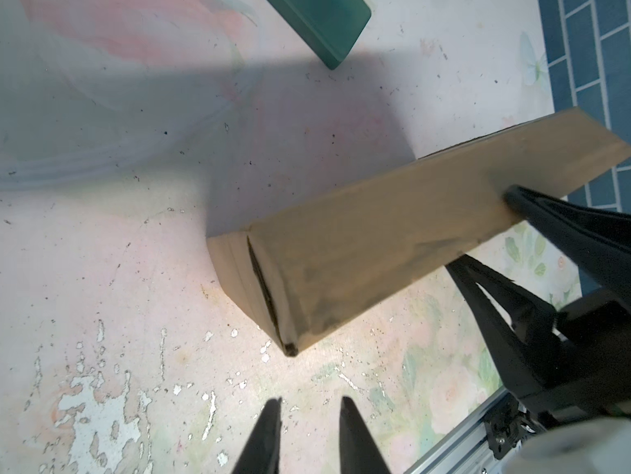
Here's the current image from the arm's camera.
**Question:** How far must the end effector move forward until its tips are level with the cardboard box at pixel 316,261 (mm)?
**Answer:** 26 mm

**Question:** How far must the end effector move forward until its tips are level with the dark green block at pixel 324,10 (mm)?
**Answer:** 295 mm

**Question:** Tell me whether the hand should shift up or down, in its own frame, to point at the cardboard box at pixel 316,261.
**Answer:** up

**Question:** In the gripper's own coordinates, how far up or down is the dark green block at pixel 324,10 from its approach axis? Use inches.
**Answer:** up: 6.6 in

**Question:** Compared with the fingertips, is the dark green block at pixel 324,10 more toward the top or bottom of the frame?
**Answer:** top

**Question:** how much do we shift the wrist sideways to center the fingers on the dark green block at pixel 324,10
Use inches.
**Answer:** right: 0.9 in

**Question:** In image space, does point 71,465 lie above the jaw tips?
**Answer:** no

